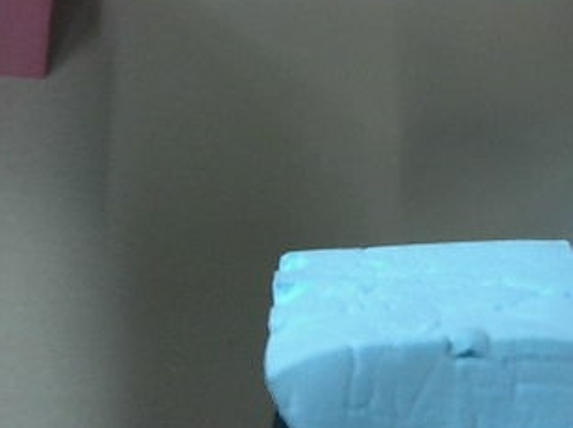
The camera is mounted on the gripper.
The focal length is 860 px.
what is distance of the spot at pixel (418, 375) to the camera
I need it in cm.

~13.6 centimetres

the spot at pixel (416, 318) further than 30 centimetres from cam
Write 1 for yes and 0 for no.

0

What's the spatial distance between the spot at pixel (559, 172) and the spot at pixel (141, 334) in cm?

~15.7 centimetres

Find the distance between the spot at pixel (37, 71) and the camera. I need it in cm.

~28.5 centimetres

